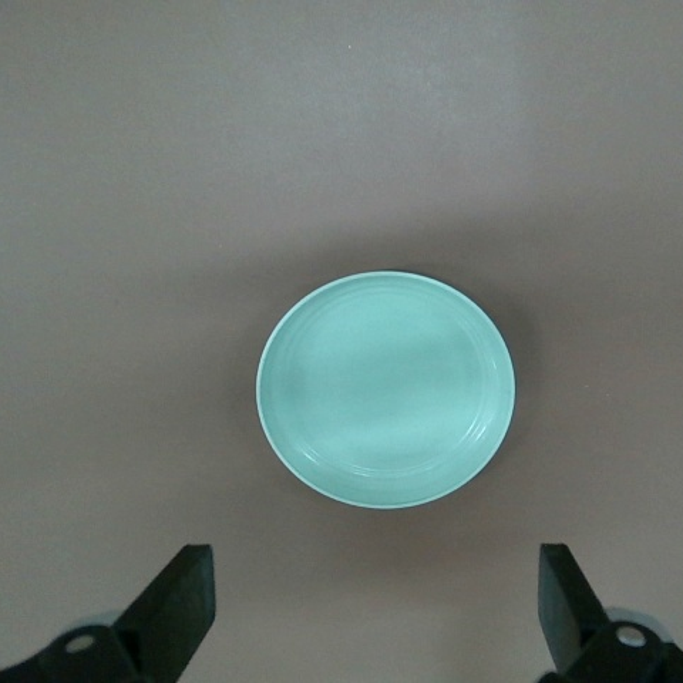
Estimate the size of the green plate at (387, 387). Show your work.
True span ≈ 19.7 cm
Edges: (256, 389), (514, 389)
Apparent span = 514 − 256 = 258 px
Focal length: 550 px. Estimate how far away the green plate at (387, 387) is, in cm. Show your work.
Depth = focal length × true span ÷ apparent span = 550 × 19.7 ÷ 258 = 42.0 cm
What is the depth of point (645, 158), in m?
0.402
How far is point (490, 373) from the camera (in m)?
0.435
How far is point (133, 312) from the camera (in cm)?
41.9
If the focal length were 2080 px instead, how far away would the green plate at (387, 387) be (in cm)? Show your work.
Depth = focal length × true span ÷ apparent span = 2080 × 19.7 ÷ 258 = 158.8 cm
